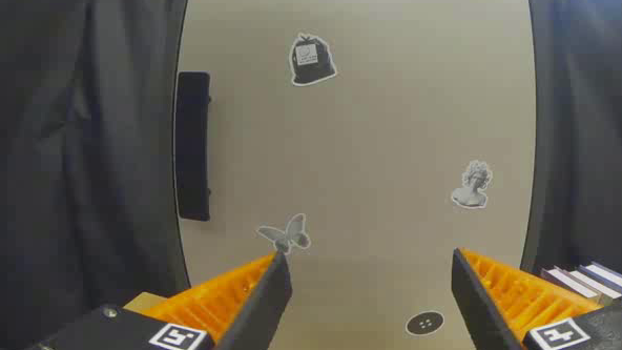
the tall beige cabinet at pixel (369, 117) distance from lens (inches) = 11.0
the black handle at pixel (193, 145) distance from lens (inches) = 11.2
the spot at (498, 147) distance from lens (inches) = 10.8
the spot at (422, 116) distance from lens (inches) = 10.8
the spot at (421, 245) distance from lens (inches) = 11.9
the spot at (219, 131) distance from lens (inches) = 11.5
